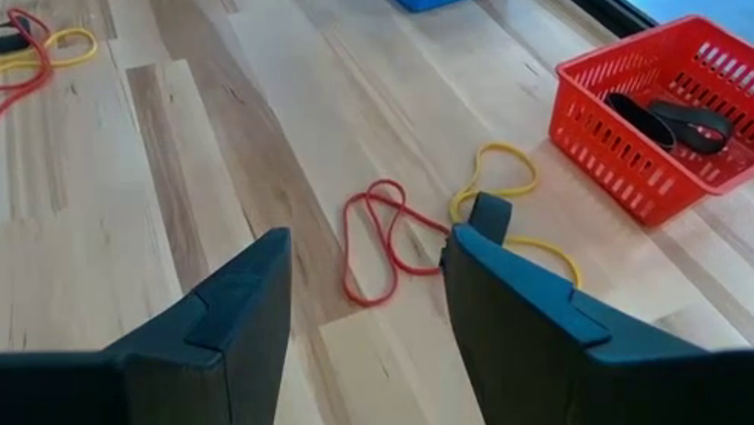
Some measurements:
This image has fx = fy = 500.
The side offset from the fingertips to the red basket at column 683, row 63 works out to 0.257m right.
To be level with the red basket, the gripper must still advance 0.279m.
